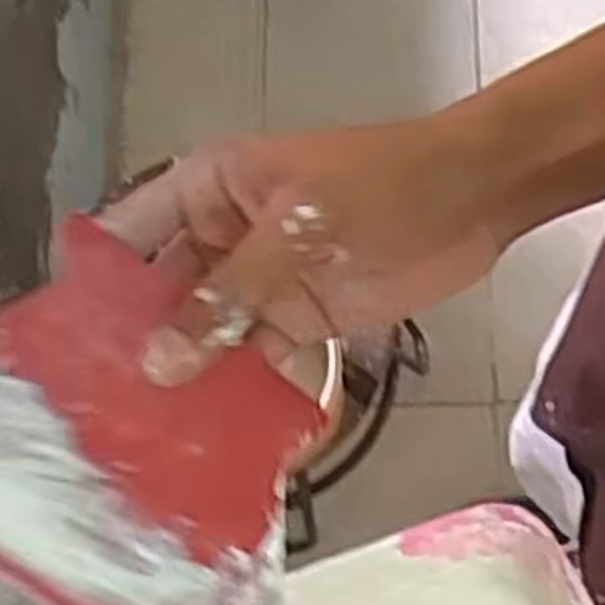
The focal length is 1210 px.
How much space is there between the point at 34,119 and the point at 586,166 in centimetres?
98.7

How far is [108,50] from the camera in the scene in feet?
5.56

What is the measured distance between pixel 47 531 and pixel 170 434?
0.05 m

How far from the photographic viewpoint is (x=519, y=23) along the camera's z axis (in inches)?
67.83

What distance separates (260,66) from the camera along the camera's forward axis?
6.059 ft

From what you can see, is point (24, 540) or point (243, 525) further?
point (243, 525)

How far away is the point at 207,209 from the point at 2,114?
0.92 metres

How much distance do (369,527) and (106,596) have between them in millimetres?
1151

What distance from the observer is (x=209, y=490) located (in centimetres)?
36.2

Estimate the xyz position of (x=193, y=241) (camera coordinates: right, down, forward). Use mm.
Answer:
(-36, -20, 397)

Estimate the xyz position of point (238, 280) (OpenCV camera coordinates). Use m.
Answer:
(-0.019, -0.007, 0.361)

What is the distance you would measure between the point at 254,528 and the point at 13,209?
97.0 cm

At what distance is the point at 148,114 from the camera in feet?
5.93

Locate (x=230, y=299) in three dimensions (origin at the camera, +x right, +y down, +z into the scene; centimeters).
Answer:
(-2.2, -0.1, 36.1)

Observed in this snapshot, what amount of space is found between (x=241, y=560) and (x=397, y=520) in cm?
116.1

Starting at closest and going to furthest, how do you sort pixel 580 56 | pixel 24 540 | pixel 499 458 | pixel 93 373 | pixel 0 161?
pixel 24 540, pixel 93 373, pixel 580 56, pixel 0 161, pixel 499 458

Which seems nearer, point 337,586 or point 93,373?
point 93,373

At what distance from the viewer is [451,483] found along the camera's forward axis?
4.988ft

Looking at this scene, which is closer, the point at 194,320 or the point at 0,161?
the point at 194,320

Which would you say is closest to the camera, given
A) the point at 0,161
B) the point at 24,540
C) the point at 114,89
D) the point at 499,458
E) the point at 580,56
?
the point at 24,540

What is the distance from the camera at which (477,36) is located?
67.94 inches

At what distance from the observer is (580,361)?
56.0 centimetres

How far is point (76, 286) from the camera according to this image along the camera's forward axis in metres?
0.36
